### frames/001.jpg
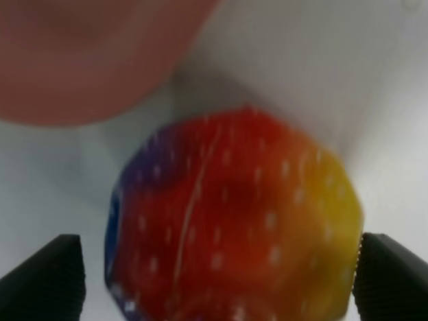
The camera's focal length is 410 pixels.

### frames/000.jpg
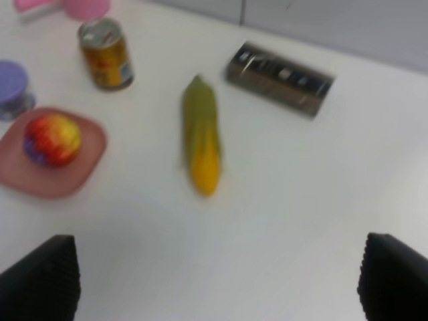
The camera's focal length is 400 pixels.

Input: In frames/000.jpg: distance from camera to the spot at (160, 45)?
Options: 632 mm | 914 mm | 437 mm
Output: 632 mm
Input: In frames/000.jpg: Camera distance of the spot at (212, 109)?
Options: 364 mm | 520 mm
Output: 520 mm
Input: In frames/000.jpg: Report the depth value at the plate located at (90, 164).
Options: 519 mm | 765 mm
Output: 519 mm
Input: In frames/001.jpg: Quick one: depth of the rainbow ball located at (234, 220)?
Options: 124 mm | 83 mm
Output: 83 mm
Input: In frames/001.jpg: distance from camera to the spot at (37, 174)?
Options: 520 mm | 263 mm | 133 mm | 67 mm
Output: 133 mm
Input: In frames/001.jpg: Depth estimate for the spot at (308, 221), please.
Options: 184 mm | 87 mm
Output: 87 mm
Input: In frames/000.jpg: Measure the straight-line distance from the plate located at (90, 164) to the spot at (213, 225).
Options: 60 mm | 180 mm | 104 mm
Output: 180 mm
